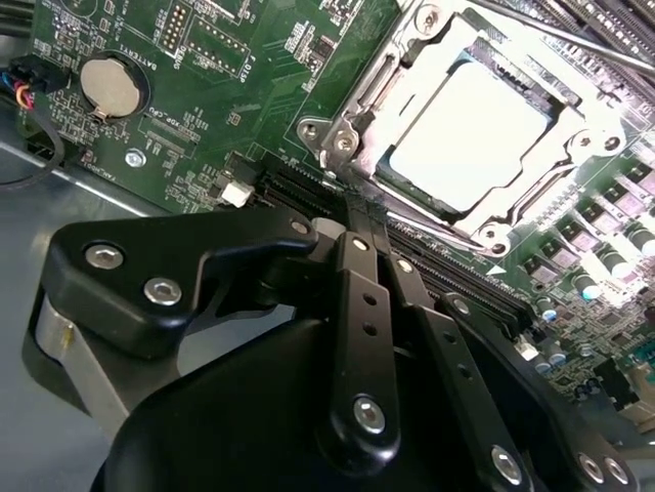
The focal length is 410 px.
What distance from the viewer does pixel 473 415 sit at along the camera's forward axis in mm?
71

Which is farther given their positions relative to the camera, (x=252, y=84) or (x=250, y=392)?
(x=252, y=84)

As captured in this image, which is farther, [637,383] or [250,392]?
[637,383]

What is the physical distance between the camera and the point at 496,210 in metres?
0.157

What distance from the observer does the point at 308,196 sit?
0.519 feet

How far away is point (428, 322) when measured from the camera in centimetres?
9.5

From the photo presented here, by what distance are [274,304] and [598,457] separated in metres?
0.079

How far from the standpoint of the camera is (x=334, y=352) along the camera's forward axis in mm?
74

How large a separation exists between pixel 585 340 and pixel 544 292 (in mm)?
43

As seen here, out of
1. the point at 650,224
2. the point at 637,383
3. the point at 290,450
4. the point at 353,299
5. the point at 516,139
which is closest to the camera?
the point at 290,450

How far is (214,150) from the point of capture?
0.155m

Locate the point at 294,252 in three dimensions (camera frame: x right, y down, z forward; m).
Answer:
(-0.008, 0.002, 0.107)

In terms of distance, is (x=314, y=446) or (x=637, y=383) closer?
(x=314, y=446)

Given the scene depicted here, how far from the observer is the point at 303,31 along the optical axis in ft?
0.427

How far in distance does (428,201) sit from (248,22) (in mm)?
91

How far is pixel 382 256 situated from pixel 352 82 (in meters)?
0.061

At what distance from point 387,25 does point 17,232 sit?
143mm

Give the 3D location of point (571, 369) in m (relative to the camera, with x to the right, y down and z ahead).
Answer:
(0.131, 0.067, 0.215)

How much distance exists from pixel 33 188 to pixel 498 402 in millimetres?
166

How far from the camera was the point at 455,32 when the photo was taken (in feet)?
0.401

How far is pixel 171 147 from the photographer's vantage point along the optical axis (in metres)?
0.155

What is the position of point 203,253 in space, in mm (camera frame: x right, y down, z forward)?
(-26, 2, 85)

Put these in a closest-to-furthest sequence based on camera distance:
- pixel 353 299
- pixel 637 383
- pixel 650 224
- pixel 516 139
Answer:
pixel 353 299 < pixel 516 139 < pixel 650 224 < pixel 637 383
